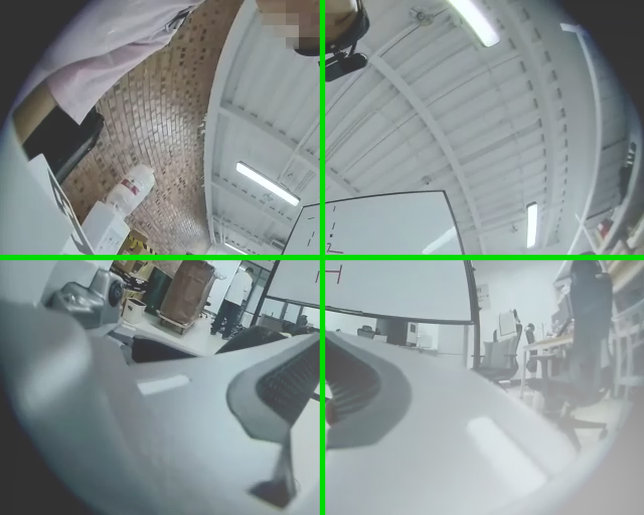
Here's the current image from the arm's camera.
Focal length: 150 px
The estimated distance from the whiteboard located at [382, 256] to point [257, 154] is 2.6 meters.
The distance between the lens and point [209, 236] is 4.5 meters.
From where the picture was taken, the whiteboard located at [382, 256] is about 0.8 meters away.
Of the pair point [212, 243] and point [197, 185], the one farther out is point [212, 243].
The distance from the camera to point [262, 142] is 1.9 meters.
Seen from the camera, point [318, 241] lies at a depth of 1.1 meters.
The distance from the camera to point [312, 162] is 2.0 meters.
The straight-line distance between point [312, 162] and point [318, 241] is 1.6 meters.
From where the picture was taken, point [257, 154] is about 2.1 meters away.
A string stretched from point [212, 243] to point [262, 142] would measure 4.2 meters.
